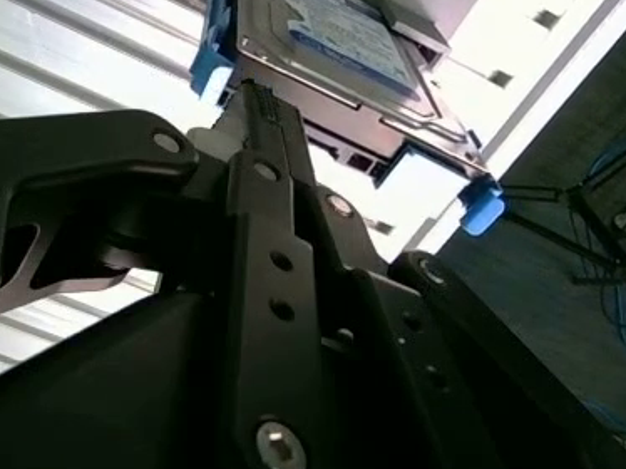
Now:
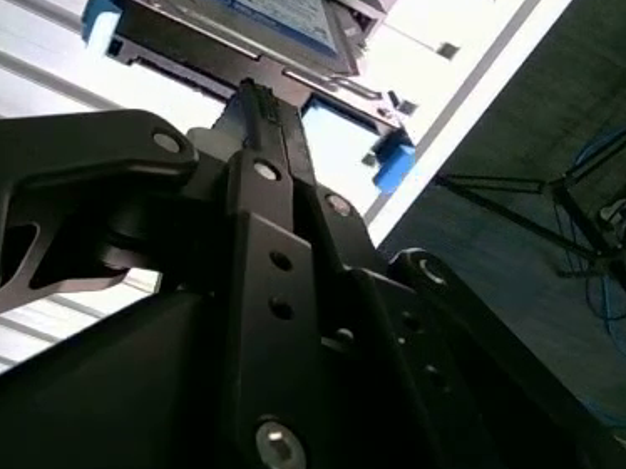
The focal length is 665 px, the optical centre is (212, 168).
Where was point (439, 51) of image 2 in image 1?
[491, 78]
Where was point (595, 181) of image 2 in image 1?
[609, 189]
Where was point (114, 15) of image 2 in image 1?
[228, 70]
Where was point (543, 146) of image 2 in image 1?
[558, 154]
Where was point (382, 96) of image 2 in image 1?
[466, 138]
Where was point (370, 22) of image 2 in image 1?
[435, 56]
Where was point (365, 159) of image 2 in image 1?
[453, 200]
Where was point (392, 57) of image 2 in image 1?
[447, 85]
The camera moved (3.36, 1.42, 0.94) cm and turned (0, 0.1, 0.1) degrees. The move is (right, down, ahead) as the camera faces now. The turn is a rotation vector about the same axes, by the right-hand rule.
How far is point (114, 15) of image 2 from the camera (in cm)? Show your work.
Same point in image 1: (228, 70)
Lens distortion: small
Corrected for the turn = (228, 70) rotated by (0, -0.1, -0.1) degrees = (227, 70)
Shift in x = 227 - 114 = 113 px
Pixels from centre = 227 - 212 = 15 px
Depth = (focal length * move right - pixels from centre * move ahead) / shift = (665 * 3.36 - 15 * 0.94) / 113 = (2234.4 - 14.1) / 113 = 2220.3 / 113 = 19.6 cm
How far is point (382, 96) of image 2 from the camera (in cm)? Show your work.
Same point in image 1: (466, 138)
Lens distortion: small
Corrected for the turn = (466, 138) rotated by (0, -0.1, -0.1) degrees = (465, 138)
Shift in x = 465 - 382 = 83 px
Pixels from centre = 465 - 212 = 253 px
Depth = (focal length * move right - pixels from centre * move ahead) / shift = (665 * 3.36 - 253 * 0.94) / 83 = (2234.4 - 237.82) / 83 = 1996.58 / 83 = 24.1 cm
